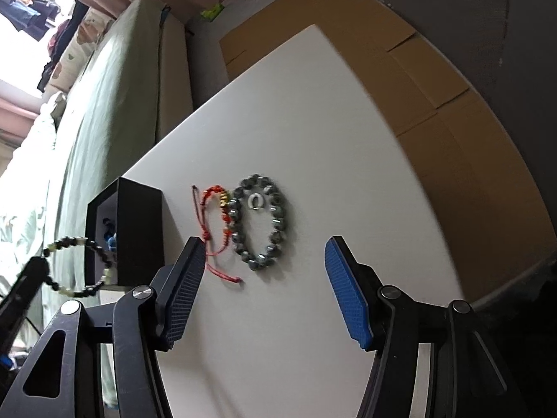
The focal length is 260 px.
If you stood in front of the camera looking at it, would the black box at column 129, row 203 be on your right?
Answer:
yes
Suppose the black box at column 129, row 203 gets nudged to the right in the picture; would it end up more centred?
Answer:
yes
